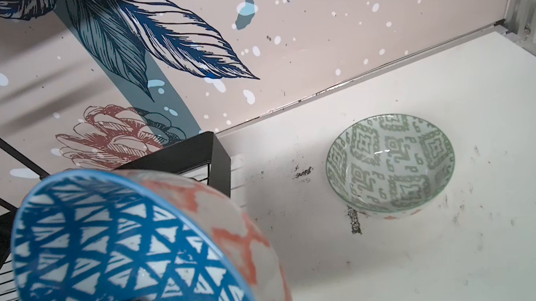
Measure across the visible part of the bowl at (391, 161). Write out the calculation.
Actual size: about 10.9 cm
Opposite edges: (352, 125), (428, 201)
Size in the image = sqrt((428 - 352)^2 + (201 - 125)^2) = 107 px
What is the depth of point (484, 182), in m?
0.276
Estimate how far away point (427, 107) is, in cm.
36.3
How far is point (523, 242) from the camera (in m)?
0.234
